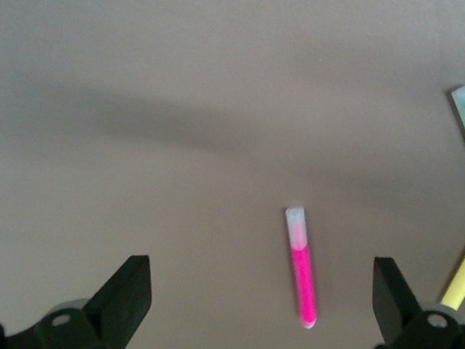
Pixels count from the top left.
Input: How far is the pink marker located at <302, 268> from where the fingertips are? Report lengths in centimeters. Digits only.
Output: 19.1
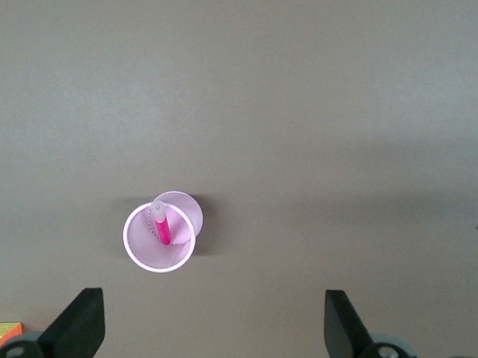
Input: How far is the pink cup located at <158, 257> from where the fingertips are? Report lengths in centimeters. Digits only.
Output: 36.0
